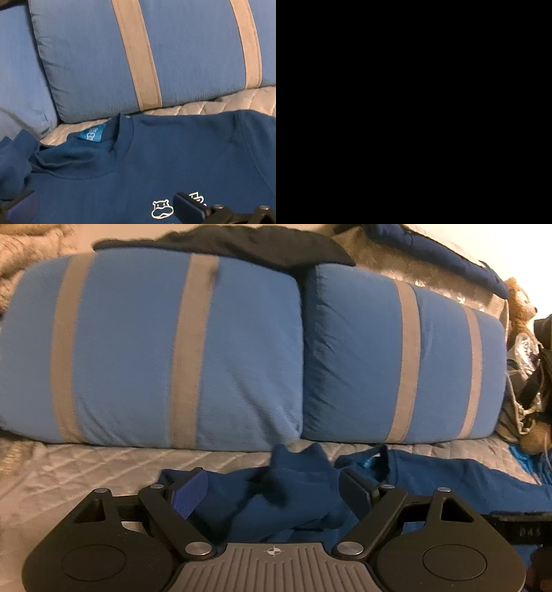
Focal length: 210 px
The vector from the small white animal logo at column 162, row 208 to the dark blue T-shirt at column 137, row 166 has a length of 7.4 centimetres.
The segment joining the light blue label at column 92, row 133 and the surface at column 113, row 71 has a length of 11.3 centimetres.
distance from the surface at column 259, row 68 to the surface at column 54, row 3 is roughly 40.1 centimetres
The camera is separated from the dark blue T-shirt at column 137, row 166 by 27.5 centimetres.
